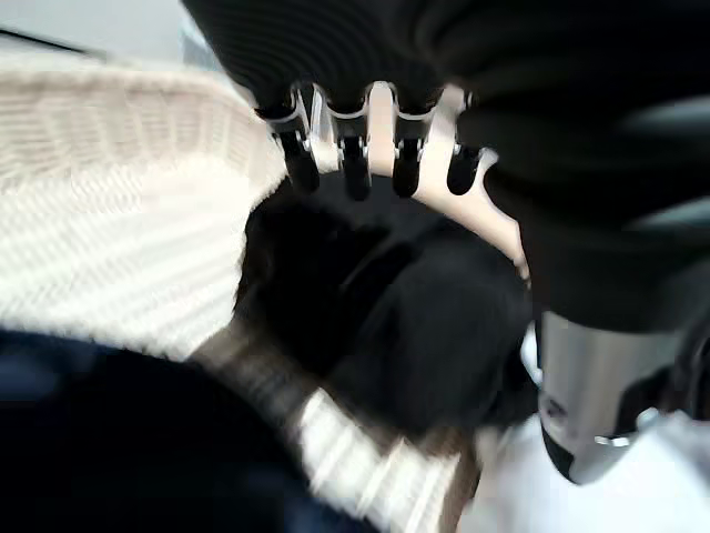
The distance between the camera and the spot at (30, 208) comes out to 0.222 m.
The distance between the camera and the spot at (152, 253) comes out to 0.242 m.
The distance between the camera and the spot at (429, 365) comes out to 0.173 m.
